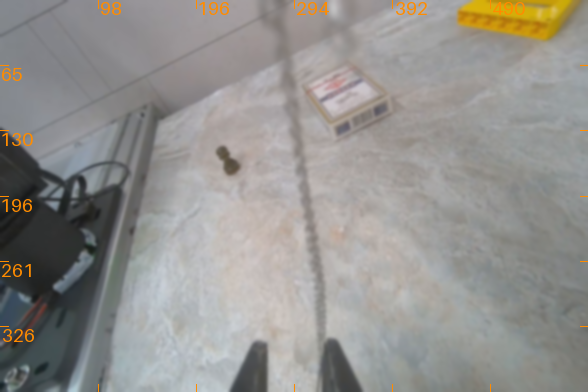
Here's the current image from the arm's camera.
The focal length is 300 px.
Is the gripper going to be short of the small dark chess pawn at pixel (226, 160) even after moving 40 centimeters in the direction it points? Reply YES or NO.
NO.

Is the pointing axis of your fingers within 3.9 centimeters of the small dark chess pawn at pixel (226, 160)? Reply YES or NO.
NO.

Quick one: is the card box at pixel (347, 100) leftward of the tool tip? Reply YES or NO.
NO.

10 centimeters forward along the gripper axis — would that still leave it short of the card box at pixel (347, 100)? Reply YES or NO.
YES.

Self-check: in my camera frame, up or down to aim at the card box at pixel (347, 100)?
Up.

